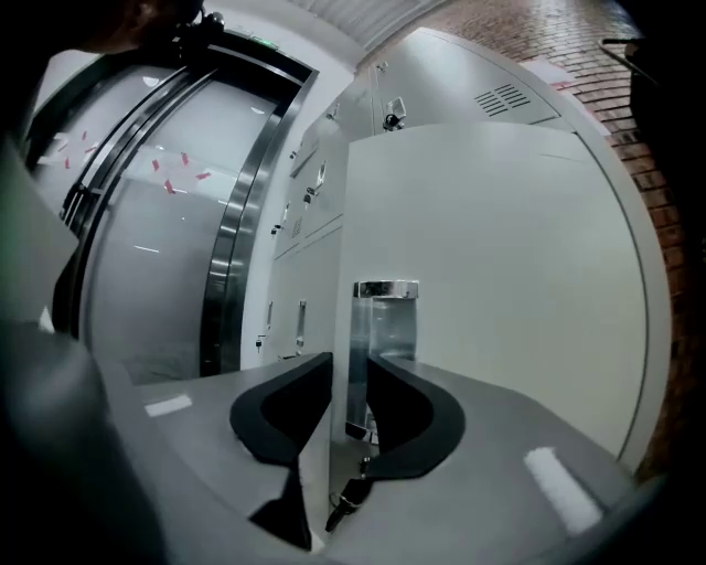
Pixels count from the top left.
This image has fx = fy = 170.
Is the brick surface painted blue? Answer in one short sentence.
No, the bricks are reddish-brown.

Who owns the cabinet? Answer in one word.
Unknown

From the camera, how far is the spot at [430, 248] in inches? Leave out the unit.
4.2

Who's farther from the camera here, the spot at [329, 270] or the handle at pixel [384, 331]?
spot at [329, 270]

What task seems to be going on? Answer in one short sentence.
A gripper seems to be opening or closing a metal cabinet door.

